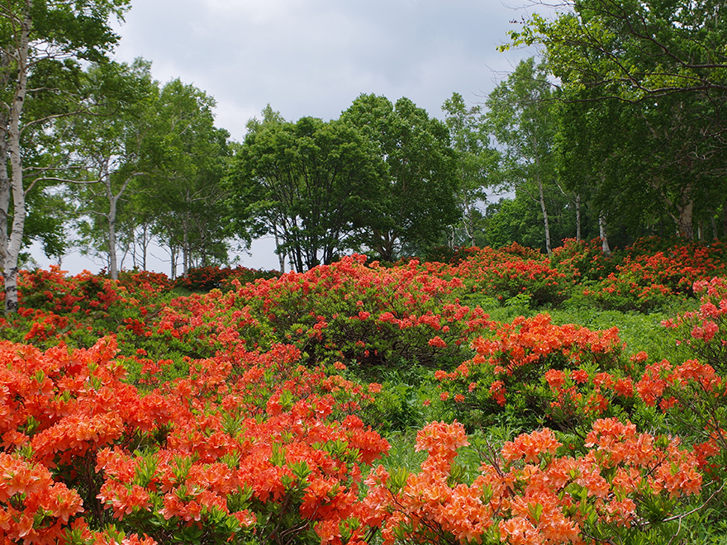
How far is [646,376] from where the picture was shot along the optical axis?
3.22 meters

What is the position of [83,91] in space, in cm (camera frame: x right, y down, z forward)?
(-692, -451, 1228)

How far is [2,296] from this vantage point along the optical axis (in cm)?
942

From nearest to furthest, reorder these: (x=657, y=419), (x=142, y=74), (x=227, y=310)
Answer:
(x=657, y=419) < (x=227, y=310) < (x=142, y=74)

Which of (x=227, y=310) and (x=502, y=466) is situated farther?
(x=227, y=310)

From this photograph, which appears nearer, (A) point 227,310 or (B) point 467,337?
(B) point 467,337

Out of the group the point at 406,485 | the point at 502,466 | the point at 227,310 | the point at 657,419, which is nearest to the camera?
the point at 406,485

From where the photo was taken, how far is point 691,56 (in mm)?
7249

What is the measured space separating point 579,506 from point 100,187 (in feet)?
92.4

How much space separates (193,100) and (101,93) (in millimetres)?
15306

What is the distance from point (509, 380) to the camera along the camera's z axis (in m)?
4.19

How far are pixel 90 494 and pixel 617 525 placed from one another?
210 centimetres

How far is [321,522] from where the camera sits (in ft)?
6.26

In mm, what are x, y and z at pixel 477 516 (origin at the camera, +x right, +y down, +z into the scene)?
(399, 849, 1620)

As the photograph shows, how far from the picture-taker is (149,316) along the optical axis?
30.1ft

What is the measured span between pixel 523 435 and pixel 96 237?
131 feet

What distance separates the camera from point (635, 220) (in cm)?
1461

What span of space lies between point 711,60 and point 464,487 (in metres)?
8.91

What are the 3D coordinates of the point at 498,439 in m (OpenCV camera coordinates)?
(1.10, 1.35, 3.75)

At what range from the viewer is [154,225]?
34.6 m

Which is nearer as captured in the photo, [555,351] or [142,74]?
[555,351]

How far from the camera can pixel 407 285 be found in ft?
25.0

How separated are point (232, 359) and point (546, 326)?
3626mm
